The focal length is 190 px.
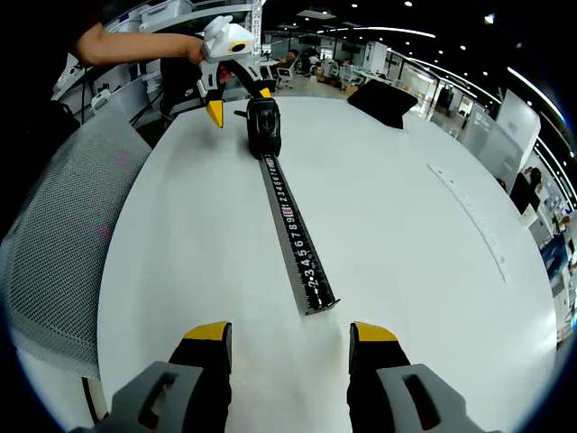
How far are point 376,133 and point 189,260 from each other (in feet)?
1.556

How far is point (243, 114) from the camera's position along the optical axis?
0.431 meters

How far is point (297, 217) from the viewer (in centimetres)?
20.1

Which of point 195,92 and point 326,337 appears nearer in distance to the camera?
point 326,337

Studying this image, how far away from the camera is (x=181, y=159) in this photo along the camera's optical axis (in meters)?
0.296

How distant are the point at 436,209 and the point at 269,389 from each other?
0.325 metres

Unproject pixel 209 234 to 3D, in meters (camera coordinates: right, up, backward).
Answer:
(-0.090, -0.006, -0.196)

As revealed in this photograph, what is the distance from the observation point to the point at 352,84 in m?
3.468

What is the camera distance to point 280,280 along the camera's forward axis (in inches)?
6.64

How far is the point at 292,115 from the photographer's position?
443 millimetres

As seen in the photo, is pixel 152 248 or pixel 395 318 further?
pixel 152 248

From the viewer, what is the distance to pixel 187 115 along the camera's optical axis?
469 mm

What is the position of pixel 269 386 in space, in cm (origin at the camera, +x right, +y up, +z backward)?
(-1.8, -12.1, -10.9)

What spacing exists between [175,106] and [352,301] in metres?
1.308

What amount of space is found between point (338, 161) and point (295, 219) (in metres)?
0.162

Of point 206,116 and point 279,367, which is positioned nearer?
point 279,367

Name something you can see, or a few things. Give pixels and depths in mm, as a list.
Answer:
- blade [295, 234]: 185 mm
- hook [320, 305]: 143 mm
- case [263, 124]: 254 mm

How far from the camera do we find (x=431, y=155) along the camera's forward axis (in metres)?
0.379
